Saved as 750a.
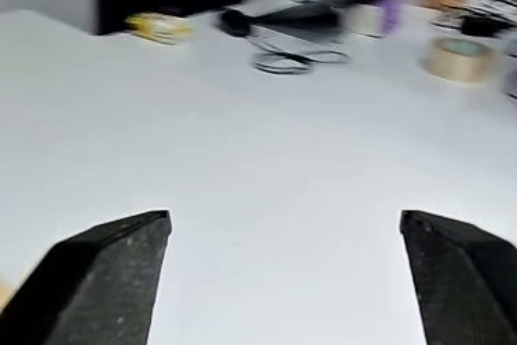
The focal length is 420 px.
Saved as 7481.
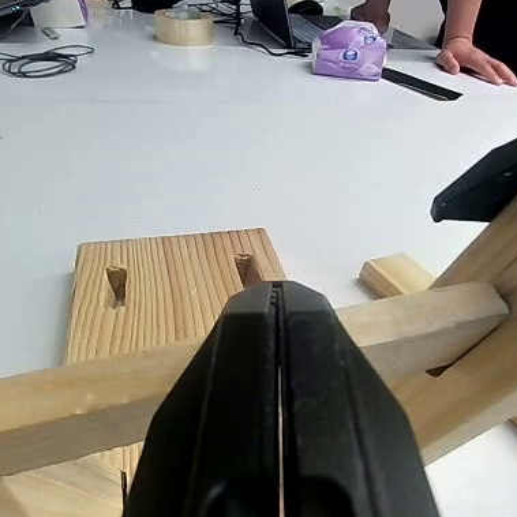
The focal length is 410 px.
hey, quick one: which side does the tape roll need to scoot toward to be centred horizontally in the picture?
right
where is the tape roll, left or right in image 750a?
right
